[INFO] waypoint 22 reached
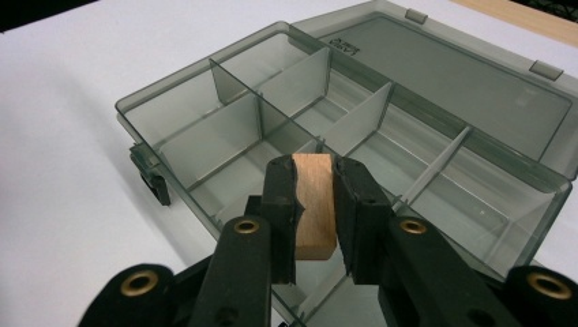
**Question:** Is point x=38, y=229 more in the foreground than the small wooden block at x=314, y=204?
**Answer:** Nope.

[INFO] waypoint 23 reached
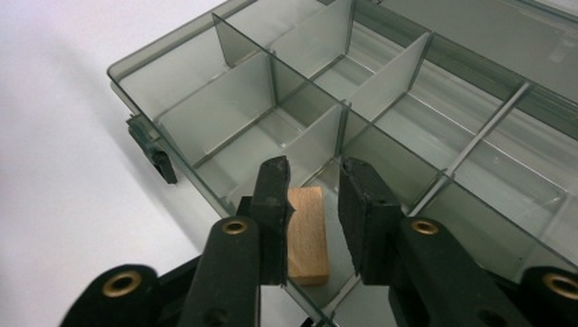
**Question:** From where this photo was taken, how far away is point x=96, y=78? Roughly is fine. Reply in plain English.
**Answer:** The estimated depth of point x=96, y=78 from the camera is 20 cm.

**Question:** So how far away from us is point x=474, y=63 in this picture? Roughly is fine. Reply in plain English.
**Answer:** Point x=474, y=63 appears at a camera distance of 14 cm.

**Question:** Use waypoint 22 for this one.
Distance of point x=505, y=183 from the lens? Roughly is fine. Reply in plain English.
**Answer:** Along the camera's viewing axis, point x=505, y=183 is 18 cm out.

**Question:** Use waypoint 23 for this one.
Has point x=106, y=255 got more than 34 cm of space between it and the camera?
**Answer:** Nope.

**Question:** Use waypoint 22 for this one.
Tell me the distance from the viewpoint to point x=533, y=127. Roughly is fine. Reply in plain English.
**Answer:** The scene depth at point x=533, y=127 is 20 cm.

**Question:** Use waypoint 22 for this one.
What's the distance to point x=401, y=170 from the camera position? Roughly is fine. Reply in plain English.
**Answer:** The camera is separated from point x=401, y=170 by 19 cm.

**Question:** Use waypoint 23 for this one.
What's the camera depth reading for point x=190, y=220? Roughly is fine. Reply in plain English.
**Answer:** Seen from the camera, point x=190, y=220 lies at a depth of 15 cm.

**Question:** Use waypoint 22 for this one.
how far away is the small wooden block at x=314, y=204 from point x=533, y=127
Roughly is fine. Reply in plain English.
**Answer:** The real-world distance between point x=533, y=127 and the small wooden block at x=314, y=204 is approximately 20 cm.

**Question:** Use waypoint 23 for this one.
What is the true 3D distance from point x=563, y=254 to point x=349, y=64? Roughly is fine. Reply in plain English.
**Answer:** Point x=349, y=64 lies at a distance from point x=563, y=254 of about 15 cm.

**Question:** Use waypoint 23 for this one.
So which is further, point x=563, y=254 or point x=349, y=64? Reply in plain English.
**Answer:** Measured from the camera, the farther of point x=563, y=254 and point x=349, y=64 is point x=349, y=64.

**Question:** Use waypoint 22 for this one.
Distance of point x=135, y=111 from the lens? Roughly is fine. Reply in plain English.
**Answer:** Looking through the camera, point x=135, y=111 is about 17 cm away.

